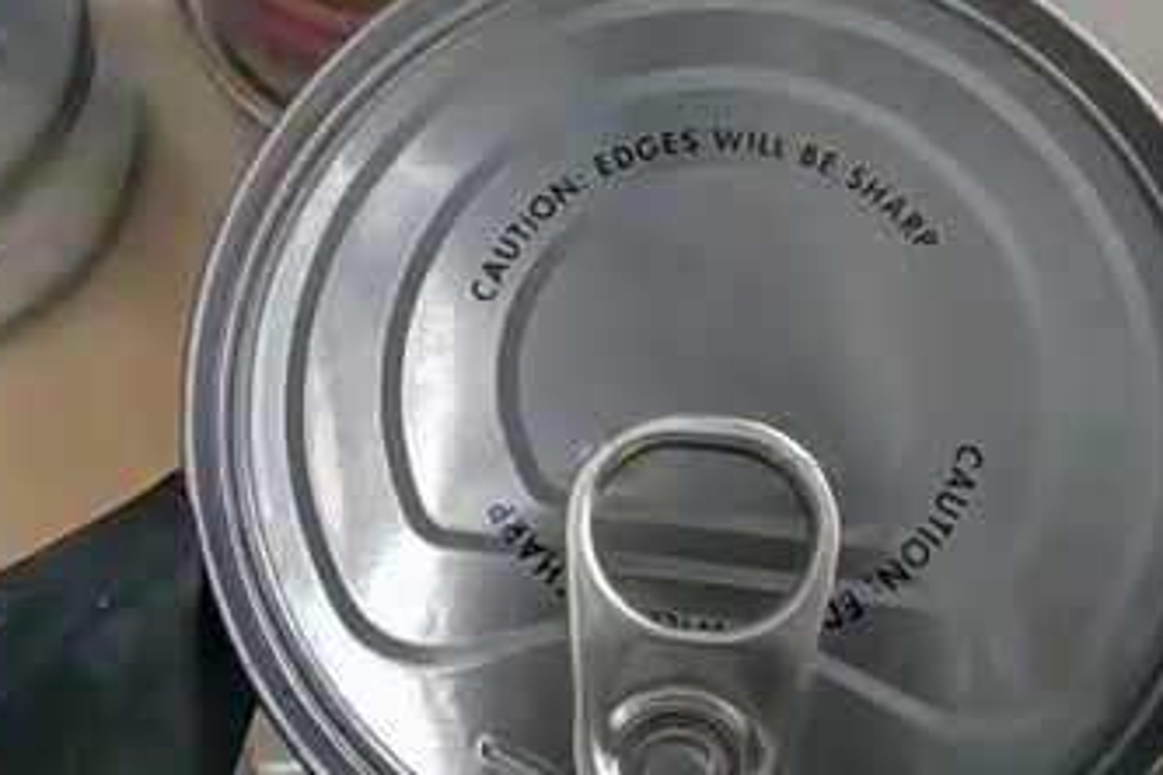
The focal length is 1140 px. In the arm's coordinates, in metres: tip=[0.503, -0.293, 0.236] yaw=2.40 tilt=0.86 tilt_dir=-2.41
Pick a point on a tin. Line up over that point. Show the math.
Tin: at (728, 441)
Spot straight below the gripper: (731, 509)
Gap right in the picture ≈ -0.004 m
Gap up in the picture ≈ -0.001 m
Picture right, in the arm's axes = (cos(yaw), sin(yaw)) = (cos(2.40), sin(2.40)) = (-0.737, 0.675)
Picture up, in the arm's axes = (-sin(yaw), cos(yaw)) = (-0.675, -0.737)
Move = gap right × picture right + gap up × picture up = -0.004 × (-0.737, 0.675) + (-0.001) × (-0.675, -0.737) = (0.004, -0.002) m
Target = tip + move = (0.503, -0.293) + (0.004, -0.002) = (0.507, -0.295) m
Length of the move = √(0.004² + (-0.002)²) = 0.004 m
Lined up already (within 0.02 m)? 0.004 < 0.02, so yes
